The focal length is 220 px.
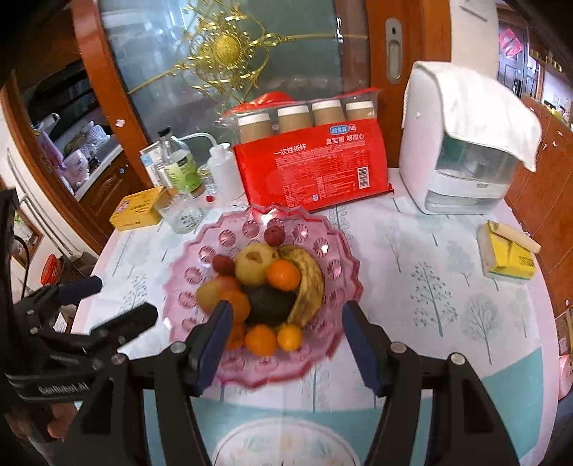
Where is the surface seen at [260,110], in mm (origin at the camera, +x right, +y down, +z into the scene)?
(-46, -229, 317)

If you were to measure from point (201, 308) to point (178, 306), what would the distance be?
0.143ft

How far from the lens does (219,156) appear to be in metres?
0.413

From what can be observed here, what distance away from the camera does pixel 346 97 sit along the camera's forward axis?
0.322m

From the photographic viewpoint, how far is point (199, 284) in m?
0.326

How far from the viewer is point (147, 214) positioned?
1.517 ft

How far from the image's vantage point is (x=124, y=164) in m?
1.188

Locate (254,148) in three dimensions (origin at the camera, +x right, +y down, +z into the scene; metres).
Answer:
(-0.054, -0.159, 0.329)

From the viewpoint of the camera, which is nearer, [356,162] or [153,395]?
[153,395]

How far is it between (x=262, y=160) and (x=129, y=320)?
307mm

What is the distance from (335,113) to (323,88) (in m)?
0.152

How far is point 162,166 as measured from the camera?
1.527 ft

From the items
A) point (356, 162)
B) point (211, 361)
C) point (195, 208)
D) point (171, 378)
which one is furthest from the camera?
point (195, 208)

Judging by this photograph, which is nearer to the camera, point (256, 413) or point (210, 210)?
point (256, 413)

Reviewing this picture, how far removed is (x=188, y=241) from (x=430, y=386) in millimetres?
358

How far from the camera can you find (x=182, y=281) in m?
0.310

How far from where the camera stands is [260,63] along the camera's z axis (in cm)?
34.7

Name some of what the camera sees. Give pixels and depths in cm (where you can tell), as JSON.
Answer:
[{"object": "pink scalloped fruit plate", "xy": [333, 244], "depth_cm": 30.8}, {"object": "yellow apple", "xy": [255, 264], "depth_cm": 30.4}, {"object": "spotted banana", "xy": [308, 283], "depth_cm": 28.0}, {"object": "dark avocado", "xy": [269, 301], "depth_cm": 27.7}, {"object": "yellow tissue pack", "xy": [507, 255]}]
